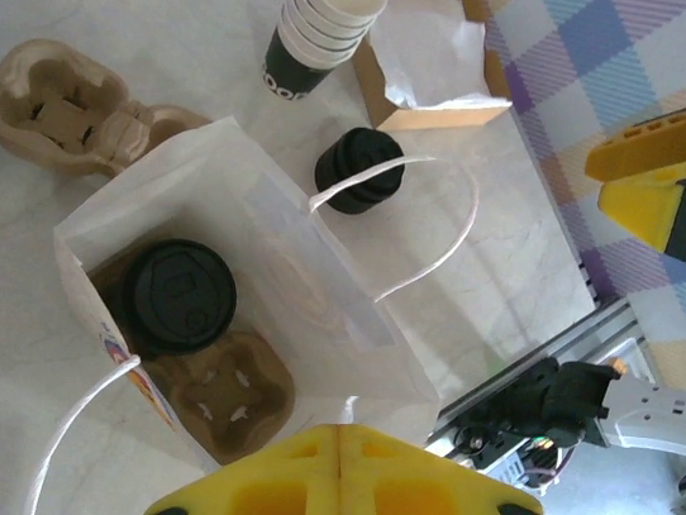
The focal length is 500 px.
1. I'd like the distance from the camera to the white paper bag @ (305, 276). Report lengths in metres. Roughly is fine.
0.34 m
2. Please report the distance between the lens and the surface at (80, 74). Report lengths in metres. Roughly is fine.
0.45 m
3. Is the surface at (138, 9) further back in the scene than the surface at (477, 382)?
no
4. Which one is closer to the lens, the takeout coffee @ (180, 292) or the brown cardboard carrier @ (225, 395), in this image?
the takeout coffee
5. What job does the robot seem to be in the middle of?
It seems to be packing drinks in cardboard carriers into a paper bag.
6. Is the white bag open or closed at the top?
The bag is open, so you can see down inside it.
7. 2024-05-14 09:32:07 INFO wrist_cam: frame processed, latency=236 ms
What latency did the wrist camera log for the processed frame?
236 ms
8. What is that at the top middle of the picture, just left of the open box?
A stack of paper cups
